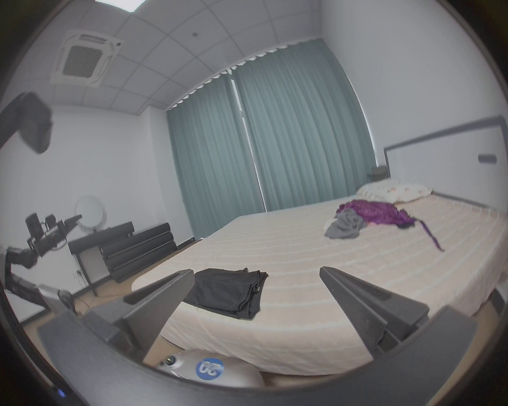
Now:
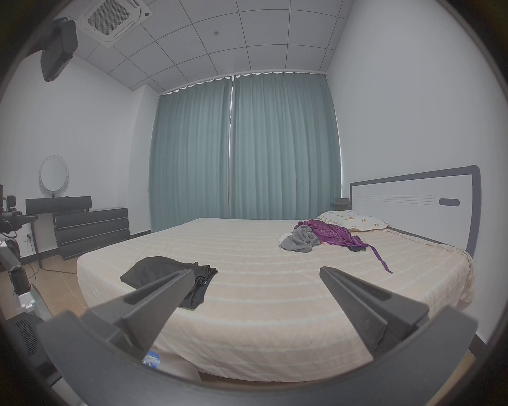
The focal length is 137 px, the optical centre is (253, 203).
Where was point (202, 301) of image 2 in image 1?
[258, 310]
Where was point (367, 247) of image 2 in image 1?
[416, 221]
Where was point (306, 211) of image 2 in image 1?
[343, 187]
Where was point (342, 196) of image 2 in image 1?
[378, 164]
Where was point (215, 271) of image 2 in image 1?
[266, 275]
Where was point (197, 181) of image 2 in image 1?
[227, 182]
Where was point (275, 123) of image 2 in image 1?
[288, 103]
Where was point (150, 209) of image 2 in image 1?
[190, 218]
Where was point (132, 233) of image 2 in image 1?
[177, 244]
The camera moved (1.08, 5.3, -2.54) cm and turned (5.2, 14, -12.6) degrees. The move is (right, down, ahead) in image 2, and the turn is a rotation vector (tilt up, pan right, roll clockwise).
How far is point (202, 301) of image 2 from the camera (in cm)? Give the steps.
In image 1: (258, 310)
Lens distortion: too large to triangulate
Depth ≈ 31.3 cm
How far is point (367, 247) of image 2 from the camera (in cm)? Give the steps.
In image 1: (416, 221)
Lens distortion: too large to triangulate
Depth ≈ 61.5 cm
